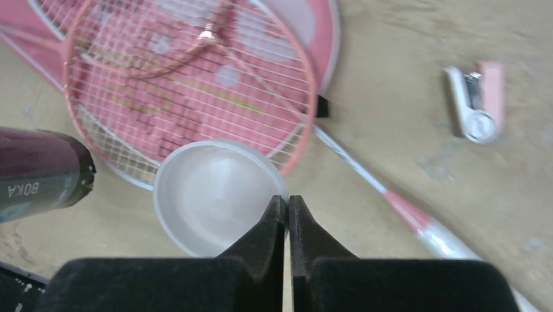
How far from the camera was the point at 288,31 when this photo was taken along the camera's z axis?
275 mm

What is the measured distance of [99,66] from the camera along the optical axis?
0.318m

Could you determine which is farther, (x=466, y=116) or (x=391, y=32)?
(x=391, y=32)

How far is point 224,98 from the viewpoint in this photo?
299 millimetres

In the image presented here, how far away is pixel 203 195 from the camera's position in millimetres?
155

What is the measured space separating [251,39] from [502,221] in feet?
0.916

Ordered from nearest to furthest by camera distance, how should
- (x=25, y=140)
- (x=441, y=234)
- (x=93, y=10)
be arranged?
(x=25, y=140) < (x=441, y=234) < (x=93, y=10)

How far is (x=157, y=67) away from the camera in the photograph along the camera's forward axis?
1.000ft

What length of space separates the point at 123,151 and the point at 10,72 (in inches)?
6.38

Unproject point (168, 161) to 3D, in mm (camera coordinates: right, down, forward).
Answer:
(-49, 3, 148)

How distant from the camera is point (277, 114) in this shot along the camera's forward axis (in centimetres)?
28.9

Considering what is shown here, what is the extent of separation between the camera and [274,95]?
0.288m

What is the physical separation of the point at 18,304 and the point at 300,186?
14.05 inches

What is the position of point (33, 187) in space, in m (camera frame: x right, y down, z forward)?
(-0.173, 0.023, 0.234)

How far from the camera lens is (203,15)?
0.293 metres

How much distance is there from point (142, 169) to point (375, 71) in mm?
238

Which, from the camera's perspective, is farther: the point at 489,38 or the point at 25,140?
the point at 489,38

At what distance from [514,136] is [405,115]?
9.5 cm

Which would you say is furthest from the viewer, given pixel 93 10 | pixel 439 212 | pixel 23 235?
pixel 23 235

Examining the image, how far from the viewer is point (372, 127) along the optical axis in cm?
29.3

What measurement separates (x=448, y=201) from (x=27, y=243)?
1.481ft

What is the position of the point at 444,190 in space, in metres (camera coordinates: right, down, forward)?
(0.154, 0.031, 0.285)
